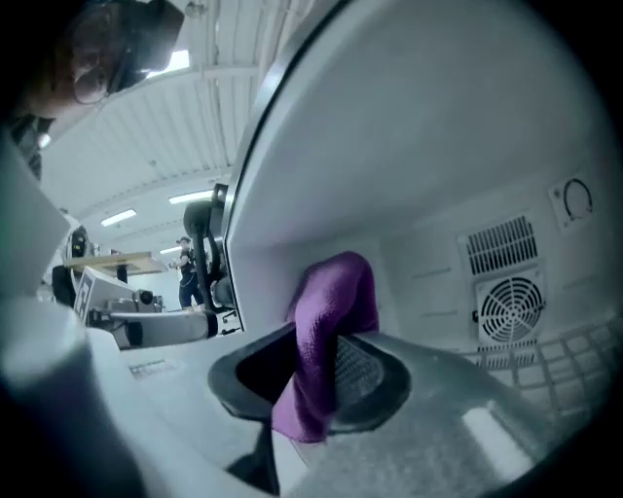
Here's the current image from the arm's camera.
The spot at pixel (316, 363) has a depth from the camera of 8.1cm.
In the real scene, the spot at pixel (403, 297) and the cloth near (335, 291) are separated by 17.6cm, point to point.
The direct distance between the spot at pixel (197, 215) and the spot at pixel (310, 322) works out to 48.7cm.
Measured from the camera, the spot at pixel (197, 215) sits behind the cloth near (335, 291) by 28.6cm.
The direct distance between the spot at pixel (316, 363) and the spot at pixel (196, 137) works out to 339.1cm.
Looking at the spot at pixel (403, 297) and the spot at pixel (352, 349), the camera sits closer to the spot at pixel (352, 349).
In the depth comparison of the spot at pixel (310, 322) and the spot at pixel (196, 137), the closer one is the spot at pixel (310, 322).
